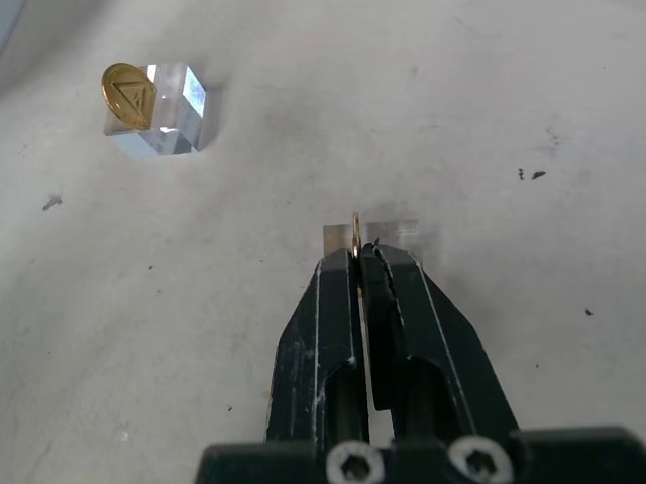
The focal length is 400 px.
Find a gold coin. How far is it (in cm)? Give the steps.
Location: (128, 90)
Edge pixels: (129, 65), (129, 125)
Apparent span = 125 - 65 = 60 px
Physical span ≈ 2.2 cm
Depth = focal length * physical span / apparent span = 400 * 2.2 / 60 = 14.7 cm
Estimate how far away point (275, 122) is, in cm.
15.5
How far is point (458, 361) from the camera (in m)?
0.062
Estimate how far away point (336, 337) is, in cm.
6.6
